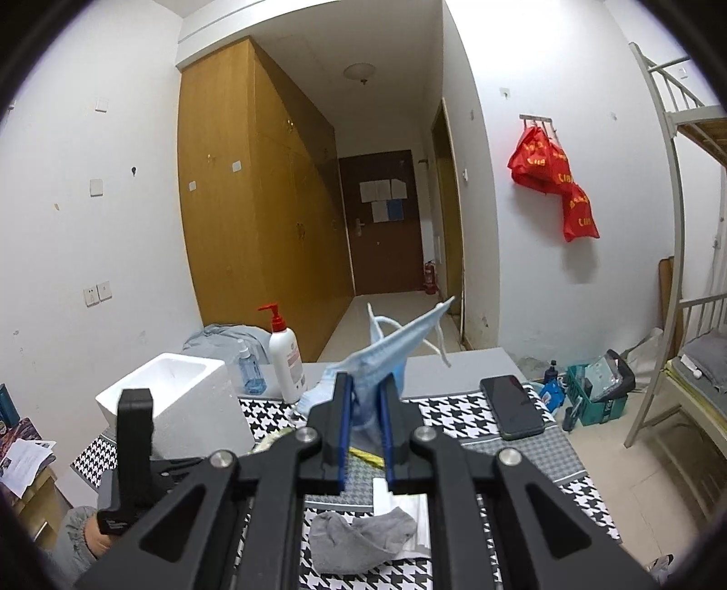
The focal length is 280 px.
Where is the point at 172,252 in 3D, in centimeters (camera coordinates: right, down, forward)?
(-119.1, -35.5, 140.9)

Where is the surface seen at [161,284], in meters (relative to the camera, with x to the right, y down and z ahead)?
(-1.187, -0.146, 1.320)

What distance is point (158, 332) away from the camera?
1.27 metres

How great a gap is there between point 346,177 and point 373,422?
4.01m

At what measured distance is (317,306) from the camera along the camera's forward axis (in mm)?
2445

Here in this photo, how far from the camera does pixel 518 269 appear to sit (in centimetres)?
123.1

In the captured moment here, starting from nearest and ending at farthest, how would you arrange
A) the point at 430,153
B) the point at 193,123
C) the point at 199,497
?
the point at 199,497, the point at 193,123, the point at 430,153

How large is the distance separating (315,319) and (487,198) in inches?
65.31

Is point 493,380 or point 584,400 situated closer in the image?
point 493,380

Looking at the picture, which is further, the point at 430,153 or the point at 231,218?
the point at 430,153

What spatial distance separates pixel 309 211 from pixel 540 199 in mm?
1881

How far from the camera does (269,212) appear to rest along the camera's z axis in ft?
5.20

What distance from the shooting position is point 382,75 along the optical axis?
1.98 meters

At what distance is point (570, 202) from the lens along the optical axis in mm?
1009

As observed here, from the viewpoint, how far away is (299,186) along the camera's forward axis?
2.11m

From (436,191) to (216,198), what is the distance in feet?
7.50

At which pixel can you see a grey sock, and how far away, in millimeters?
[358,540], 202 millimeters

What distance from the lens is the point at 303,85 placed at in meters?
2.02
